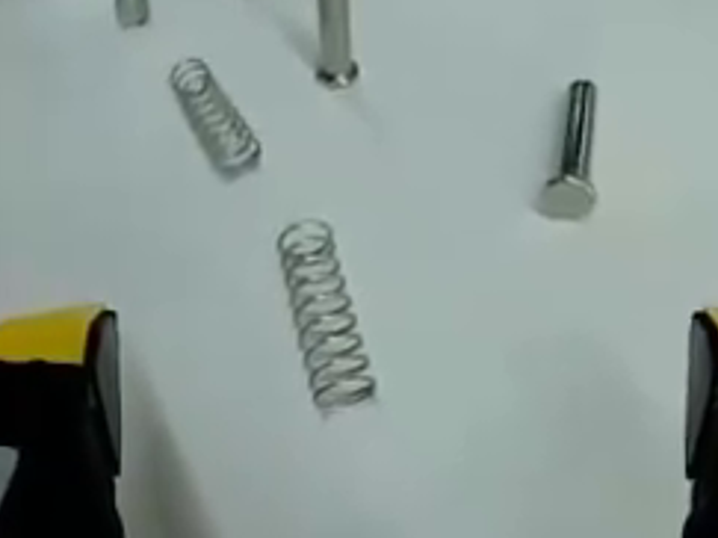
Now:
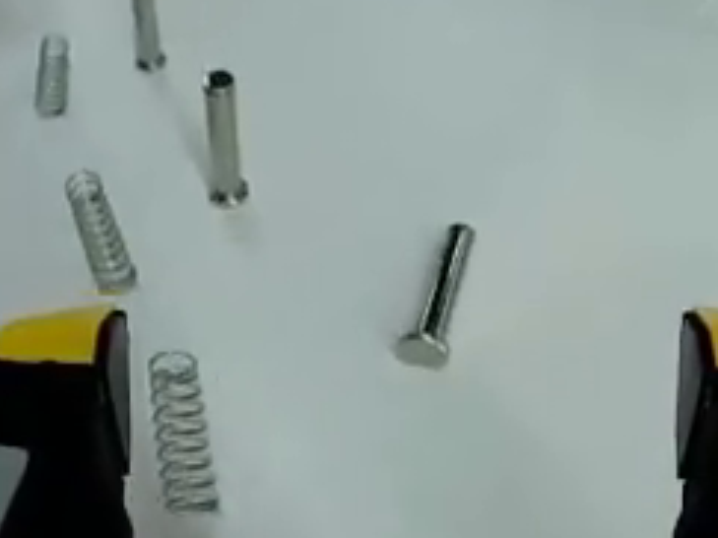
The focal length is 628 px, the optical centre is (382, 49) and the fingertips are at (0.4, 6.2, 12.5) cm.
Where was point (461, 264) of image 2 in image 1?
[589, 116]
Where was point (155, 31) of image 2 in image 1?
out of view
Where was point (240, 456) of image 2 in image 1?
[392, 331]
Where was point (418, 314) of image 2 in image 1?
[554, 165]
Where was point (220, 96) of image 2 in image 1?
out of view
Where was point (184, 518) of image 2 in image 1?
[334, 412]
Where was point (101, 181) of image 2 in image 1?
[209, 68]
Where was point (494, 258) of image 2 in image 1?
[616, 113]
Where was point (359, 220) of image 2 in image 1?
[475, 87]
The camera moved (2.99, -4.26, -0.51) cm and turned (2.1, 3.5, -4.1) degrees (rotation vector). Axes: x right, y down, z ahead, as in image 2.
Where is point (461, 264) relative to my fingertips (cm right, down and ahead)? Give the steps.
Match in image 1: (589, 116)
Lens distortion: small
Without the rotation = (589, 116) rotated by (-2.1, -3.5, 4.1) degrees = (542, 151)
Parallax in y = 151 - 264 = -113 px
Pixels from centre = 151 - 49 = 102 px
Depth = (focal length · move down - pixels from centre · move ahead) / parallax = (628 · (-4.26) - 102 · (-0.51)) / (-113) = (-2675.28 - (-52.02)) / (-113) = -2623.26 / (-113) = 23.2 cm
Right of the camera ≈ 3.1 cm
Down from the camera ≈ 8.4 cm
Offset = (right, down, depth) - fingertips = (3.1, 8.4, 23.2) - (0.4, 6.2, 12.5) = (2.7, 2.2, 10.7) cm
Is that point where the fingertips would close? no
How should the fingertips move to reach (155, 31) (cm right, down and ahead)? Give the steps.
Match in image 1: out of view, so can't triangulate
Depth ≈ 30.3 cm
Right of the camera ≈ -11.5 cm
Down from the camera ≈ -0.9 cm
Offset = (right, down, depth) - fingertips = (-11.5, -0.9, 30.3) - (0.4, 6.2, 12.5) = (-11.9, -7.1, 17.8) cm
Is that point where the fingertips would close? no
